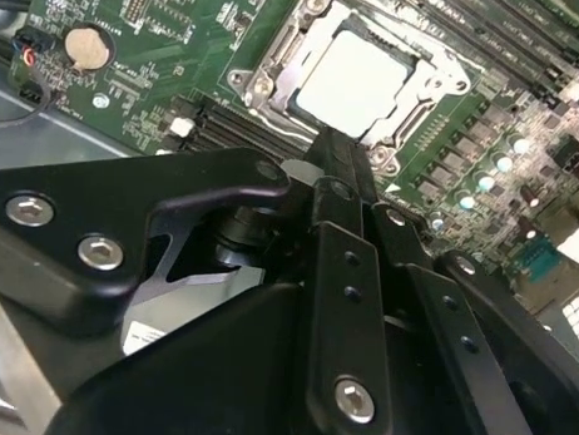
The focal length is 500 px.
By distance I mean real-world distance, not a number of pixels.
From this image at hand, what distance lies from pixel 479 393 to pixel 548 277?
0.250m

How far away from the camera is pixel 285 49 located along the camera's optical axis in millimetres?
226

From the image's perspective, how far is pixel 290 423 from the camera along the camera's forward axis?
0.213 feet

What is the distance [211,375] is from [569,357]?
0.074 metres

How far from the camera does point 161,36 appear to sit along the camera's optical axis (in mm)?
230

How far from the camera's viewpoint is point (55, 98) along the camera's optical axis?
24.7cm

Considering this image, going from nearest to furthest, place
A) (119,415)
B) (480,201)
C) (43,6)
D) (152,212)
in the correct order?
1. (119,415)
2. (152,212)
3. (43,6)
4. (480,201)

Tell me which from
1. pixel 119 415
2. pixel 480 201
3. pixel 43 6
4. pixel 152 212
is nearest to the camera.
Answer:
pixel 119 415

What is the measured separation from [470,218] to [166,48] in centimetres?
19.1

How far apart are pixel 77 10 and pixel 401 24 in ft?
0.492

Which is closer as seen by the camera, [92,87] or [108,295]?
[108,295]

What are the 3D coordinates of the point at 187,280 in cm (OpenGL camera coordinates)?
(-2.2, -1.3, -10.8)

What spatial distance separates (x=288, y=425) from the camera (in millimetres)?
65

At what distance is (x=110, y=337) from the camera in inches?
2.87

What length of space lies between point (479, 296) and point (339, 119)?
0.500 ft

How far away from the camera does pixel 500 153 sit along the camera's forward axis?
259 mm

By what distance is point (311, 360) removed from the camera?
0.222 feet

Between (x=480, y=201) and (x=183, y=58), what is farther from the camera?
(x=480, y=201)

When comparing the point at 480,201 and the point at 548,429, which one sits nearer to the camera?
the point at 548,429

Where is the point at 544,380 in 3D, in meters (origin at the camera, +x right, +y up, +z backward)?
(0.048, -0.031, -0.094)

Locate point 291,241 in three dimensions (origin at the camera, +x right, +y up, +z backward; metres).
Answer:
(0.000, -0.005, -0.112)

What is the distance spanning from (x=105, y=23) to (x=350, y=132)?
0.128 m

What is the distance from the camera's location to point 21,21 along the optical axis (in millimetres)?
244
